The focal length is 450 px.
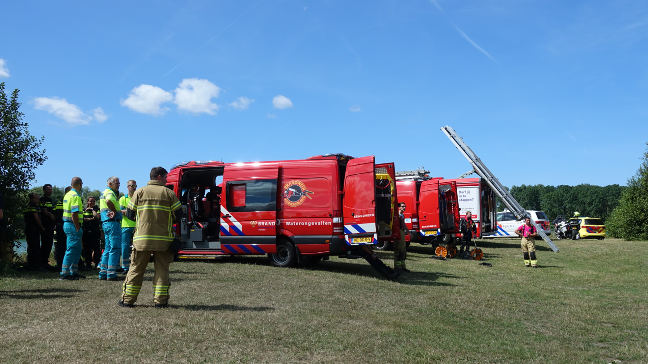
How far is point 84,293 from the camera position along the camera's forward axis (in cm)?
664

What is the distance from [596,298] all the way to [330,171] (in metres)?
5.82

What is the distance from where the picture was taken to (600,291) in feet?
30.5

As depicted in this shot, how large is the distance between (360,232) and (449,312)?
11.5 ft

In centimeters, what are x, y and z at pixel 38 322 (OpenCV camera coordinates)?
(-304, 150, 484)

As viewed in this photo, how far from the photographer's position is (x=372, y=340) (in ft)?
15.7

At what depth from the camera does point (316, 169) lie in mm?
10625

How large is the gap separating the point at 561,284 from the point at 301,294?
624cm

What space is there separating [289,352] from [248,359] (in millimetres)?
434

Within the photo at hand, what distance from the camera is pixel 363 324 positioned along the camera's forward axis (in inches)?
217

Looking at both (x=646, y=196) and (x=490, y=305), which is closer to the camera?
(x=490, y=305)

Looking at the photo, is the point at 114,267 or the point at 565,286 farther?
the point at 565,286

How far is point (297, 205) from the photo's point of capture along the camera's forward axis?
1070 cm

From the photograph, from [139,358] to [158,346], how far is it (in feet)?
1.02

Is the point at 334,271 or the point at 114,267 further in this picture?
the point at 334,271

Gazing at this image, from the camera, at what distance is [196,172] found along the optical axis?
12.6 m

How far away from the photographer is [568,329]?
19.2 ft

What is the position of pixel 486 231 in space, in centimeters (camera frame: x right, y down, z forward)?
(713, 217, 1998)

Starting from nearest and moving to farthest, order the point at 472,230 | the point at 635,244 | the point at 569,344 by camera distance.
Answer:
the point at 569,344 < the point at 472,230 < the point at 635,244

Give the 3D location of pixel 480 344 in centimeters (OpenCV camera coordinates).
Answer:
(169, 176, 491)

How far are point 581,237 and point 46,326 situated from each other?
3020cm

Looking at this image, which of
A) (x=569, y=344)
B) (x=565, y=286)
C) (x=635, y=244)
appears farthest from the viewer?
(x=635, y=244)

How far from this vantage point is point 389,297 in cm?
754
